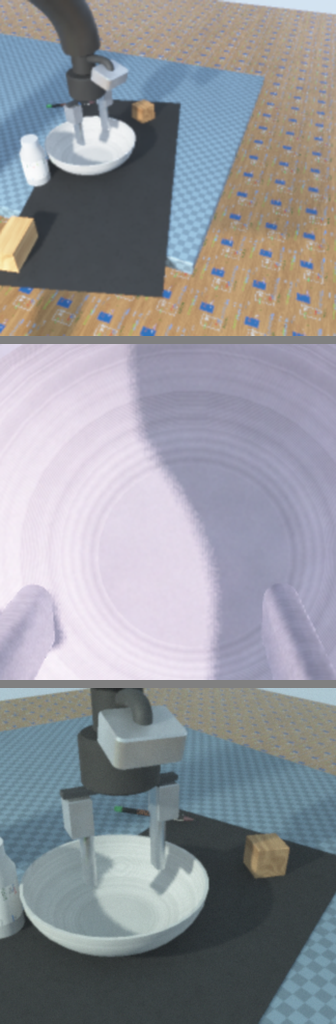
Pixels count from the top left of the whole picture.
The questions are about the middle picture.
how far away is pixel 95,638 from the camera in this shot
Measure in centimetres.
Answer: 21.4
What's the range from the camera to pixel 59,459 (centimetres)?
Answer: 19.1
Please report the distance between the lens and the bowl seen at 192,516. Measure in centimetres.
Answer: 20.1
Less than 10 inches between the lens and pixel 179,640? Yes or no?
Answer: yes
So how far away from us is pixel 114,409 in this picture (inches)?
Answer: 7.3
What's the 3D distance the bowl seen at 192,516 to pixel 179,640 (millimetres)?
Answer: 52
